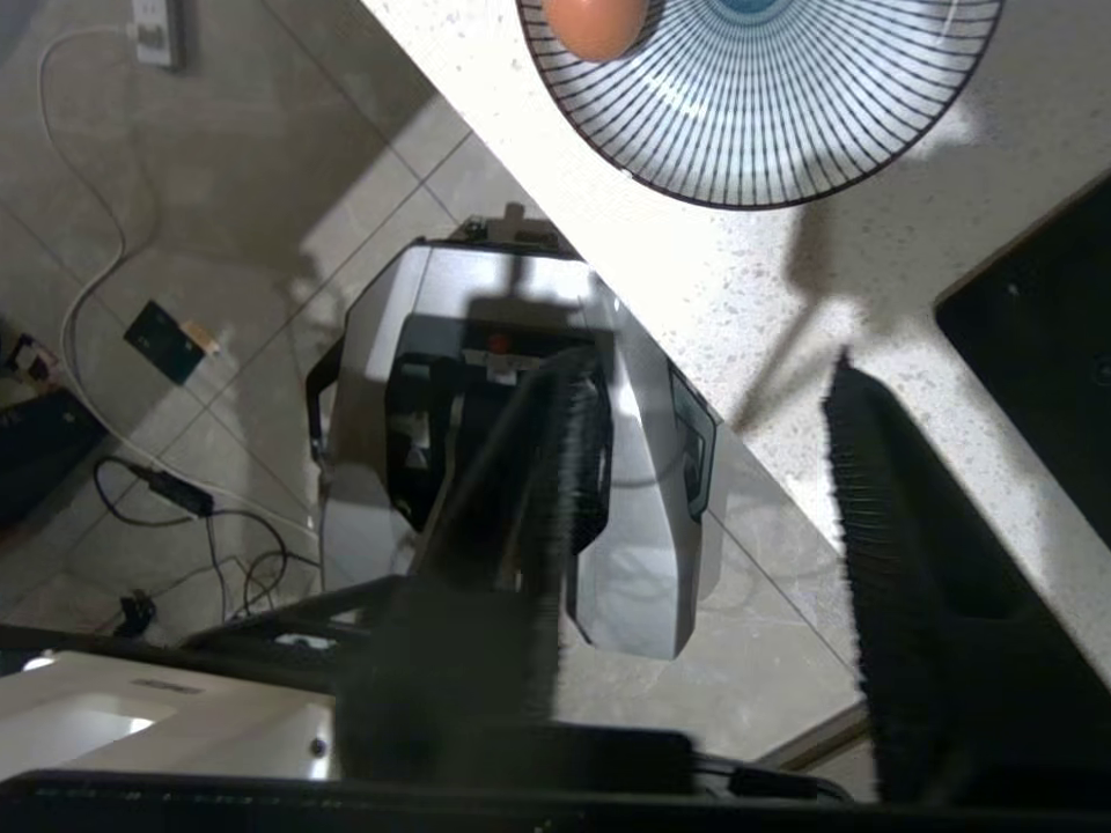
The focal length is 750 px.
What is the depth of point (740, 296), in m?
0.338
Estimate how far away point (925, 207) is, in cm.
31.5
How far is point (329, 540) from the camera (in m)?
1.100
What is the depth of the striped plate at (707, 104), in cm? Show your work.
Physical size ≈ 14.8 cm
Opposite edges: (558, 104), (949, 104)
Apparent size = 949 − 558 = 391 px
Depth = focal length × physical size / apparent size = 750 × 14.8 / 391 = 28.4 cm
